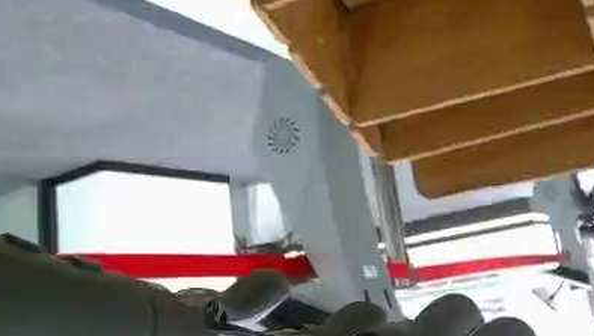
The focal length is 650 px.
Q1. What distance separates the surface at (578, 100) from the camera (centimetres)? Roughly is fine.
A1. Around 25 cm

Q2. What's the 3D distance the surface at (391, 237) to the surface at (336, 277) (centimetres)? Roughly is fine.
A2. Around 59 cm

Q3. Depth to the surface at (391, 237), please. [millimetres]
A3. Around 2040 mm

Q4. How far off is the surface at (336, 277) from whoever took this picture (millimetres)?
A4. Around 1487 mm

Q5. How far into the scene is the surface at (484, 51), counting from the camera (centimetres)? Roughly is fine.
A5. Around 25 cm

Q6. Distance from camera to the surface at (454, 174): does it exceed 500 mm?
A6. No

